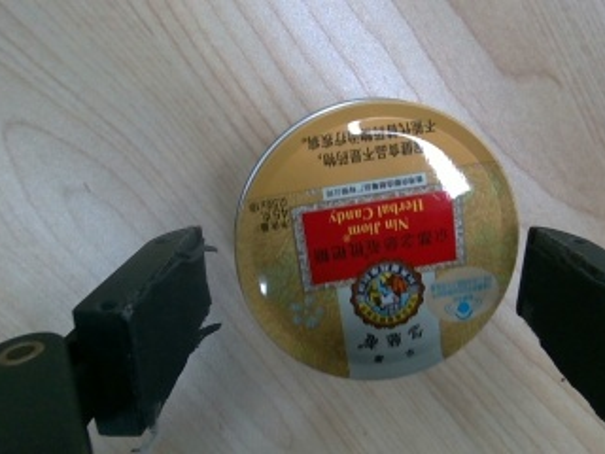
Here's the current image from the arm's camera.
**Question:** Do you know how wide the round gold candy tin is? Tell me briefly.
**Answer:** Something like 5.8 cm.

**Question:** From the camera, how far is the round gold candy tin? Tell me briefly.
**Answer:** Around 9.7 cm.

